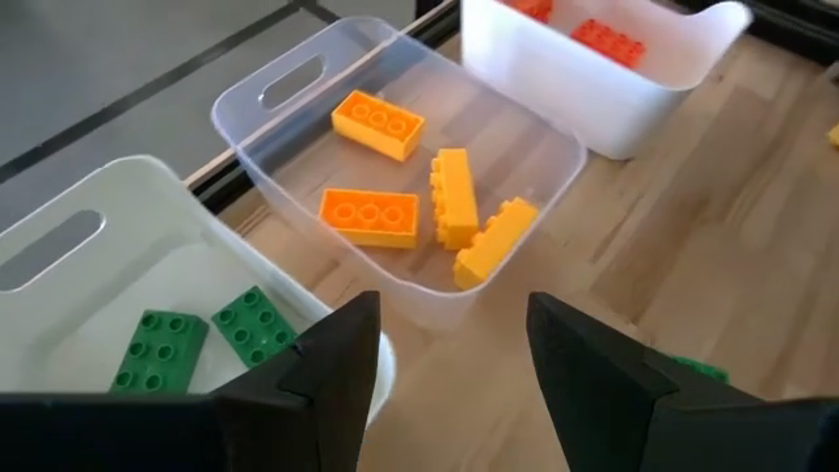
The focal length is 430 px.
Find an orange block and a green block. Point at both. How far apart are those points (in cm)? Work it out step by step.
Orange block: pixel (624, 50), depth: about 38.4 cm
Green block: pixel (167, 341), depth: about 24.4 cm
Offset across the image: about 40.5 cm
Depth offset = 38.4 - 24.4 = 14.0 cm
Distance = sqrt(offset across the image^2 + depth offset^2) = sqrt(40.5^2 + 14.0^2) = 42.9 cm
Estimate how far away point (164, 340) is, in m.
0.244
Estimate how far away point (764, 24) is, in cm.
43.4
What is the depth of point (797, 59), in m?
0.424
